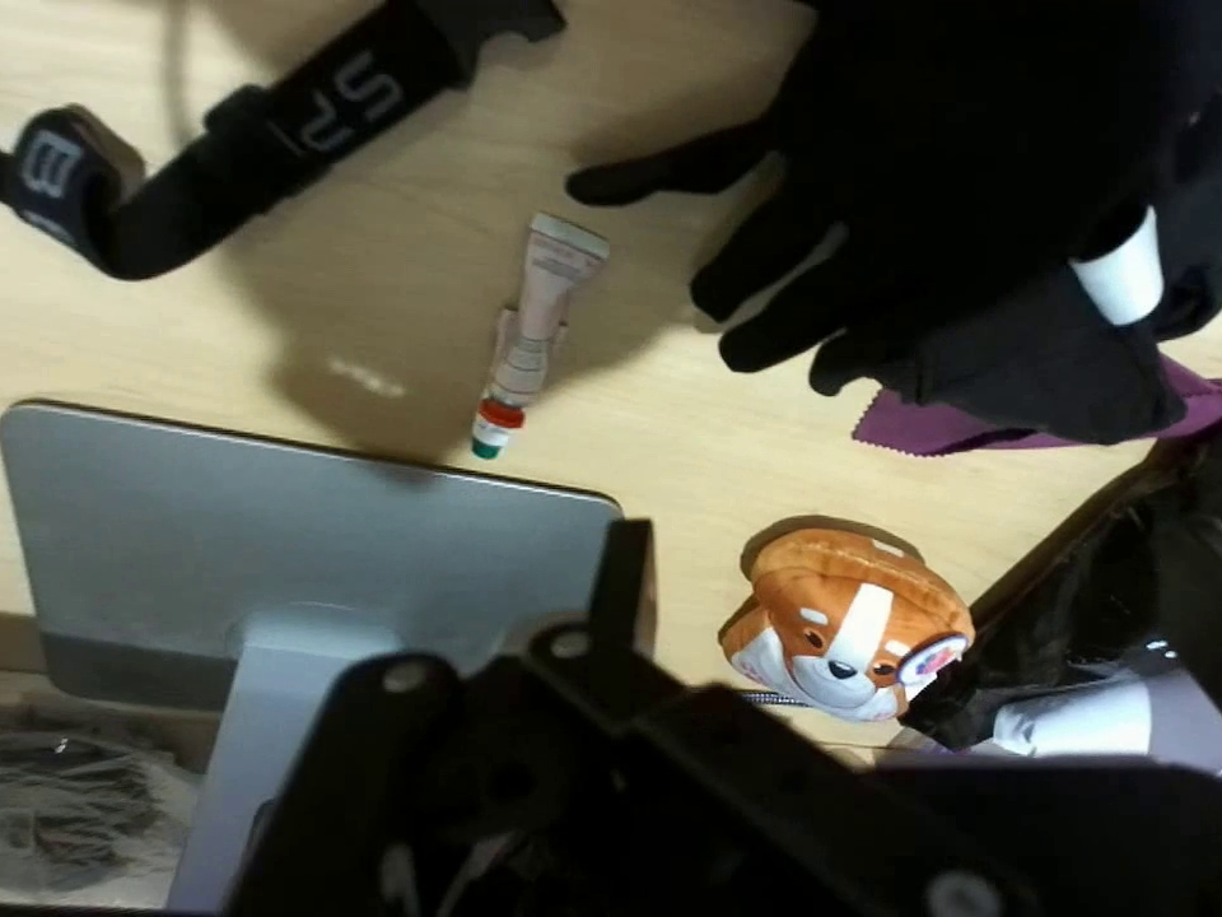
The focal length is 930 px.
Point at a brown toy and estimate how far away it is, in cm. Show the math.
Location: (848, 628)
Edges: (751, 582), (951, 661)
Apparent size = √((951 - 751)² + (661 - 582)²) = 215 px
Actual size ≈ 10.9 cm
Distance from the camera = focal length · actual size / apparent size = 930 · 10.9 / 215 = 47.1 cm
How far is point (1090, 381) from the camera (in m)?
0.300
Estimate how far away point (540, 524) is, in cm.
42.6
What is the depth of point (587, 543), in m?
0.437
